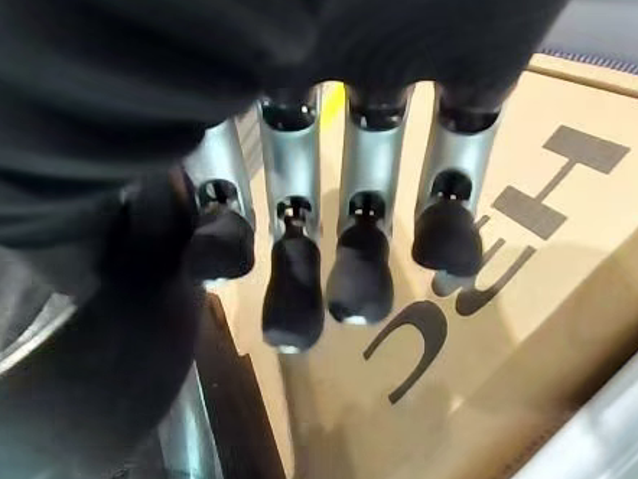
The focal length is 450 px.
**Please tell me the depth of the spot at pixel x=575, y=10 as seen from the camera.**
About 396mm

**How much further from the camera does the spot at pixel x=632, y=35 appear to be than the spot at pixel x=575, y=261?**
About 136mm

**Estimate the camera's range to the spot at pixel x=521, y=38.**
About 80mm

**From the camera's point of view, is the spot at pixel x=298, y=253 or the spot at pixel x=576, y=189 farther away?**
The spot at pixel x=576, y=189

